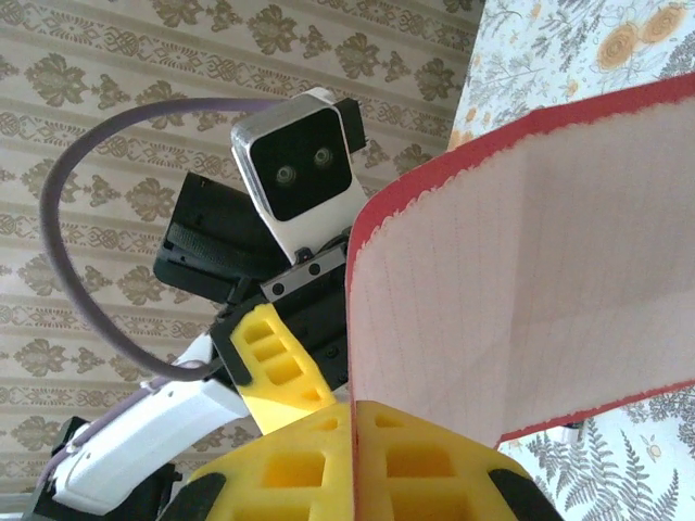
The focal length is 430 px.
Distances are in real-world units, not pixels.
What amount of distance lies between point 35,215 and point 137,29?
1.000 feet

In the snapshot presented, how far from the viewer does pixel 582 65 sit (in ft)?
1.389

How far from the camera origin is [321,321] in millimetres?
205

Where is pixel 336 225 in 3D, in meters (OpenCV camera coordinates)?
(-0.007, -0.017, 0.208)

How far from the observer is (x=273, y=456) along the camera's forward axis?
0.070 m

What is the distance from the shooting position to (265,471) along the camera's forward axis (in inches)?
2.65

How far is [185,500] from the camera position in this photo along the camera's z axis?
5.7 centimetres

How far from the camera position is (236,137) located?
16.8cm

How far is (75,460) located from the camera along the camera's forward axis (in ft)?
1.144

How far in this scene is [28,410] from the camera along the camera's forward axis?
2.264 feet

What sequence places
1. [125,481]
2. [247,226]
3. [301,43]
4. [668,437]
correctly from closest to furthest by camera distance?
1. [247,226]
2. [668,437]
3. [125,481]
4. [301,43]

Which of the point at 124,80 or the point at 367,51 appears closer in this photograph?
the point at 124,80

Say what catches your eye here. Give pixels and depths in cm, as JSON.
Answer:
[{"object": "paper", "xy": [353, 434], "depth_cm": 7.3}]

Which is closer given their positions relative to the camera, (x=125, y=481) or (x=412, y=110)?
(x=125, y=481)

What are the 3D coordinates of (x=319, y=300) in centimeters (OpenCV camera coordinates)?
(-1.5, 2.0, 20.8)

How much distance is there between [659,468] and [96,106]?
749 millimetres

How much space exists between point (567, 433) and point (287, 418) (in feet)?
1.134

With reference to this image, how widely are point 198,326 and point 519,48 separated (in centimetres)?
63.7
